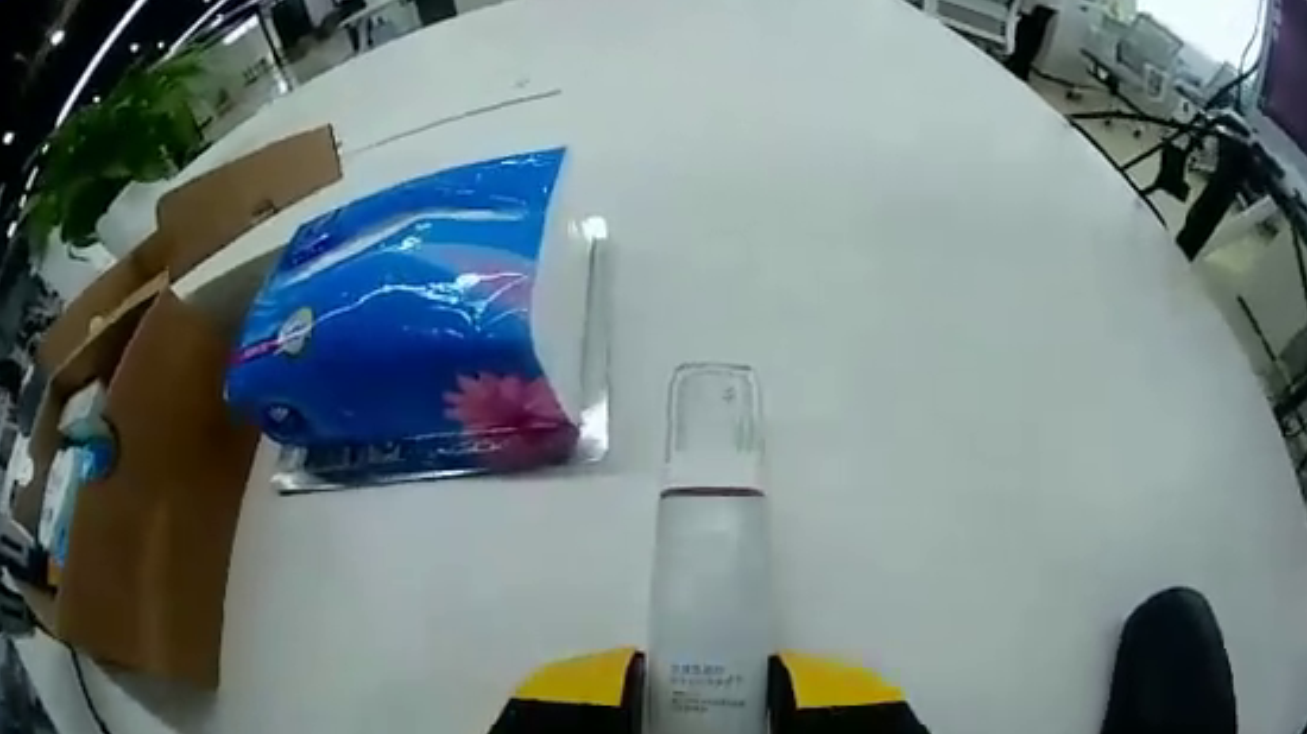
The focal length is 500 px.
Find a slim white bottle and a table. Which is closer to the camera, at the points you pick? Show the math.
Slim white bottle: at (704, 611), depth ≈ 10.8 cm
Table: at (916, 302), depth ≈ 18.6 cm
Comparison: 10.8 < 18.6
Closer to the camera: slim white bottle
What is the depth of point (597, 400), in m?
0.170
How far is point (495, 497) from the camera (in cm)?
15.6
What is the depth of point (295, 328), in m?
0.119
